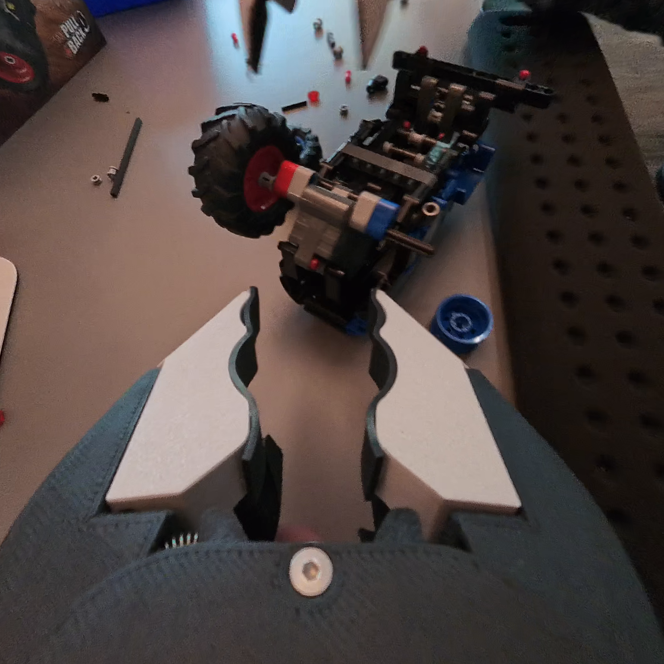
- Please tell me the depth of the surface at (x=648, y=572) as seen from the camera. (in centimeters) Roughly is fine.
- About 15 centimeters.
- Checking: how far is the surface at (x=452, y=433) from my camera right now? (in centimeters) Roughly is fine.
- The camera is 8 centimeters from the surface at (x=452, y=433).
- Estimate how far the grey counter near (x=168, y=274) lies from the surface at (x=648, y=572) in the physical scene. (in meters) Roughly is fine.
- Looks like 0.30 meters.
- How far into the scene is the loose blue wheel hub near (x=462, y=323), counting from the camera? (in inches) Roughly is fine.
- I'd estimate 8 inches.
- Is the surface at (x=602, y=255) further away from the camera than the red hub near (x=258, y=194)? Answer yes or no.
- yes
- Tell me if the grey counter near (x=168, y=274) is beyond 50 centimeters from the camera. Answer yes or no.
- no
